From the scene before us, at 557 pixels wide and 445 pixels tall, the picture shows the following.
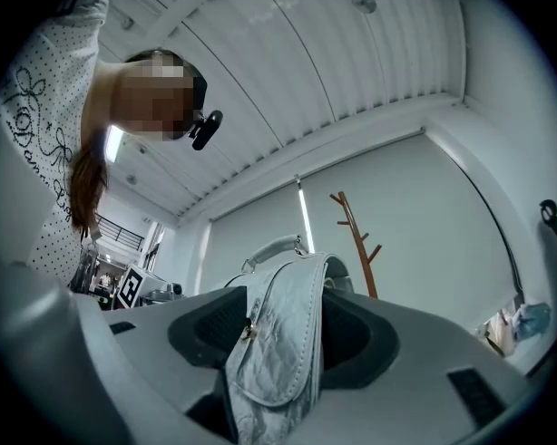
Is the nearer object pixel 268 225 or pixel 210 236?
pixel 268 225

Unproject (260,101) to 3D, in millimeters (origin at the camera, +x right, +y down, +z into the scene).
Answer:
(-189, -1269, 1140)

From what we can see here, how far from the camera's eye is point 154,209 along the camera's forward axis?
2.21 m

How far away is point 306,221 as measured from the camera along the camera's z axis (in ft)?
4.42

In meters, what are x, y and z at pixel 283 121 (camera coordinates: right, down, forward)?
(0.055, -1.154, 1.355)

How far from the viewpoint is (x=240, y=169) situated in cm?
188.9

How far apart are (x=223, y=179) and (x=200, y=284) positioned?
1.65 metres

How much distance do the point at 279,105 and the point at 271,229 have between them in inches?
54.35

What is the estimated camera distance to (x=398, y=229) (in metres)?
0.86

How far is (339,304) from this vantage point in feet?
0.22

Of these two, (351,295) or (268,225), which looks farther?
(268,225)

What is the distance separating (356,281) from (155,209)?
11.197ft

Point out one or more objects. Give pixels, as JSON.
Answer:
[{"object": "quilted fabric", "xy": [280, 352]}]

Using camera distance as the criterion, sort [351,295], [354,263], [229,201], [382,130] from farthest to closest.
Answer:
1. [229,201]
2. [382,130]
3. [354,263]
4. [351,295]

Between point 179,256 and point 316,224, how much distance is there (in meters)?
2.38

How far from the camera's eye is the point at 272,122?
4.459 feet

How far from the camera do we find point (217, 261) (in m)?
1.81

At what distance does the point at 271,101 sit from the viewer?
115.6cm
